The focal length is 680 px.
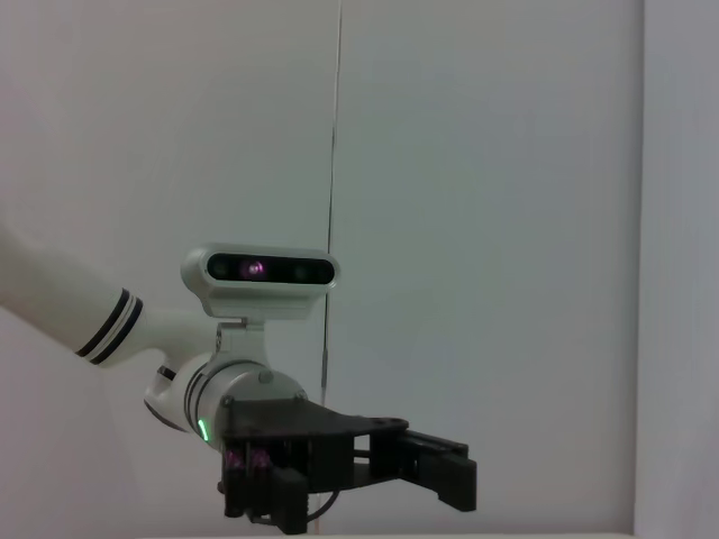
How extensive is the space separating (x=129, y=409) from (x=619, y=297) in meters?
0.538

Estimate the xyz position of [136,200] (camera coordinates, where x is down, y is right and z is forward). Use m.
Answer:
(-0.071, -0.229, 0.680)

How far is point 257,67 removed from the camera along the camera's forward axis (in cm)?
70.4

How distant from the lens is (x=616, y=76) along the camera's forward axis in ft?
2.526

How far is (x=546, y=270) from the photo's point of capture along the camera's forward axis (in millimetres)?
758

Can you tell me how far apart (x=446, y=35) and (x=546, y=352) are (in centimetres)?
36.4

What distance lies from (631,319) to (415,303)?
25.2 cm

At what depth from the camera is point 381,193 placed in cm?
72.5

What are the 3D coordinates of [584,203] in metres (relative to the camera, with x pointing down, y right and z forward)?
(-0.076, 0.244, 0.766)

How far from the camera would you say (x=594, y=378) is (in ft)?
2.520

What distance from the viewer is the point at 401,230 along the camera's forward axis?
2.390 feet

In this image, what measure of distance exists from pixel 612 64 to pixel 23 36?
0.619m

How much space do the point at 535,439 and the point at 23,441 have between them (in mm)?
525

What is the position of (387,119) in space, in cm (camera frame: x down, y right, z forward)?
(-16.2, 2.1, 72.7)

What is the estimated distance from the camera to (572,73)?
762mm

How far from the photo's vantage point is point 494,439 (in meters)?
0.747

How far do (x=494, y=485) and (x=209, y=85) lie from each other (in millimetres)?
521

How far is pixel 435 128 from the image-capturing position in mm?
736
